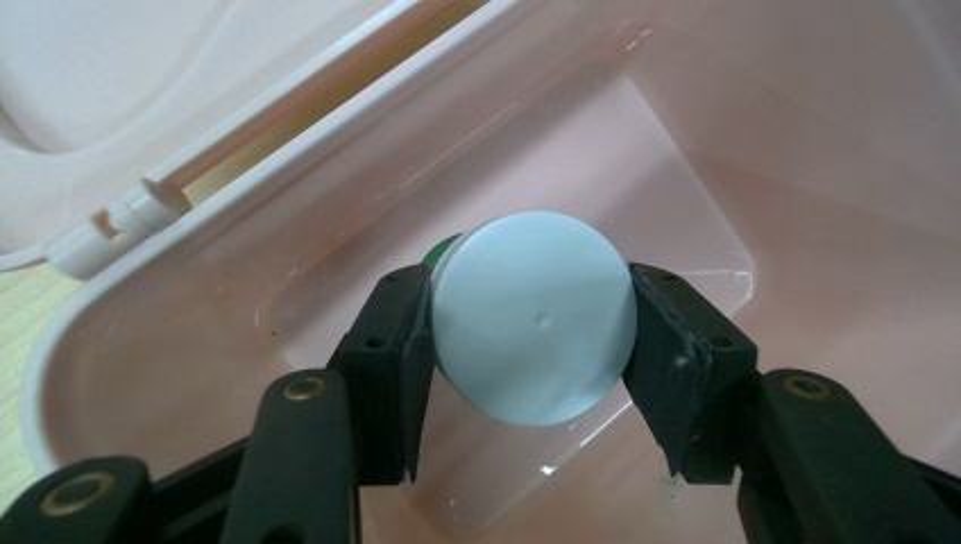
Tell me how wide the pale round disc is. In cm, please. 3.8 cm
